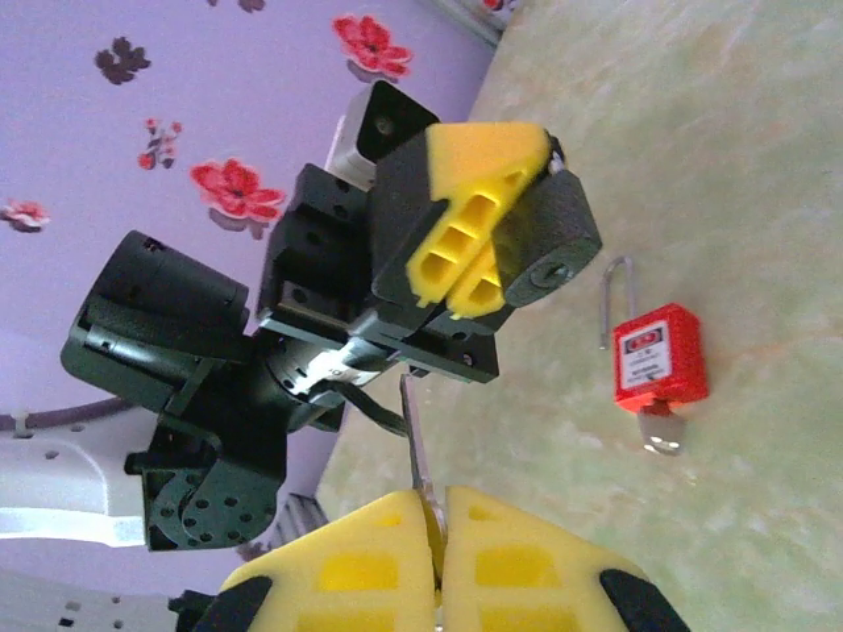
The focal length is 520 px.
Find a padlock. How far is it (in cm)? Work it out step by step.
Position in the image: (660, 362)
Edge pixels: (614, 359), (700, 348)
Size in the image = sqrt((700 - 614)**2 + (359 - 348)**2) = 87 px
Physical size ~ 4.1 cm
Depth = focal length * physical size / size in the image = 520 * 4.1 / 87 = 24.5 cm
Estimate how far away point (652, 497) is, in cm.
24.2
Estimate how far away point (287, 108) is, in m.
0.67
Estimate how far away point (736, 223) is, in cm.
26.0
